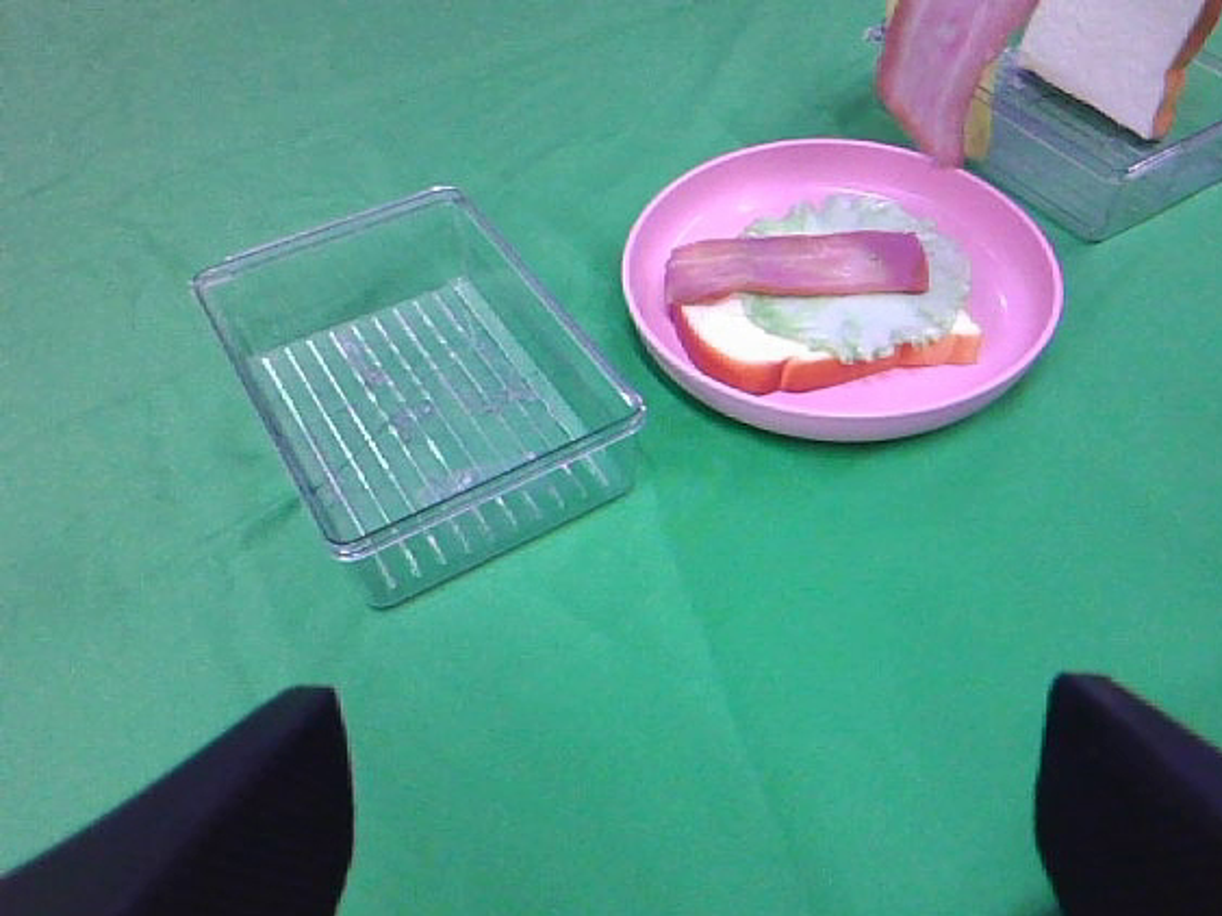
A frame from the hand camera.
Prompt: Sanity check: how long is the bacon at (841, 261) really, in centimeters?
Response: approximately 12.5 cm

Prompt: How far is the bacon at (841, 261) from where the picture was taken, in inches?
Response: approximately 20.3 in

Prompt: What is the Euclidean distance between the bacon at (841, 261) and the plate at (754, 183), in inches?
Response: approximately 3.7 in

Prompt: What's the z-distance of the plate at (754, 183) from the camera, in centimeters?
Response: approximately 58.2 cm

